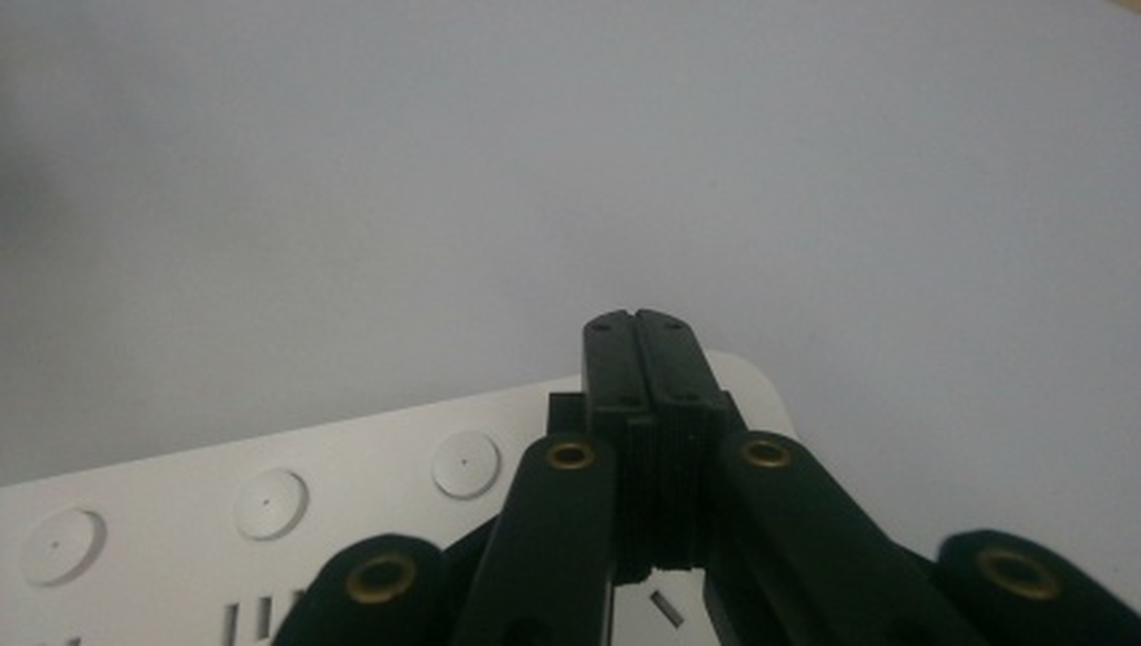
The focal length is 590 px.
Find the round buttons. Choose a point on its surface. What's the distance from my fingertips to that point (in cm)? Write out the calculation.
Where the fingertips would meet: at (615, 356), depth ~ 11.2 cm
Round buttons: at (464, 464), depth ~ 12.8 cm
Forward = object depth - fingertip depth = 12.8 - 11.2 = 1.6 cm
Right of the fingertips ~ -3.2 cm
Down from the fingertips ~ 2.4 cm
Total distance = sqrt(forward**2 + right**2 + down**2) = sqrt(1.6**2 + (-3.2)**2 + 2.4**2) = 4.3 cm
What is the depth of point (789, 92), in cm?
23.8
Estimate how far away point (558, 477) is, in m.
0.07
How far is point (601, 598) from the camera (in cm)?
4.9
